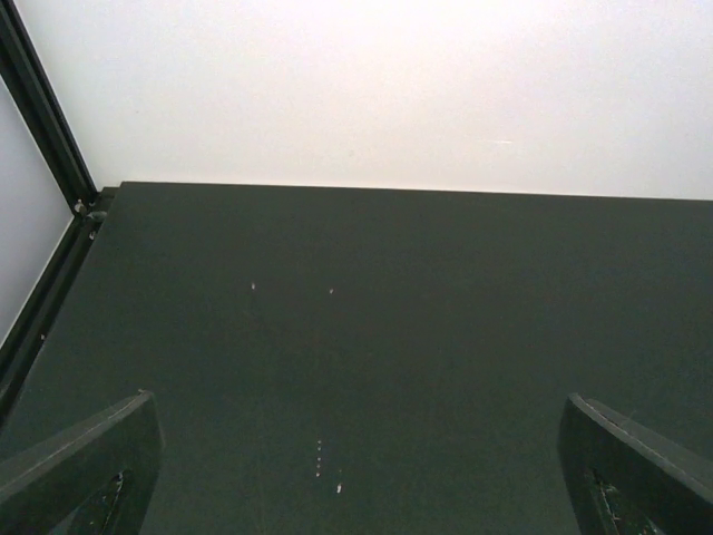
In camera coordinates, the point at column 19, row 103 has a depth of 468 mm.
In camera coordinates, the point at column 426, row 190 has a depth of 625 mm.
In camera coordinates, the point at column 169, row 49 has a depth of 464 mm.
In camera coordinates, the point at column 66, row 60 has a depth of 467 mm.
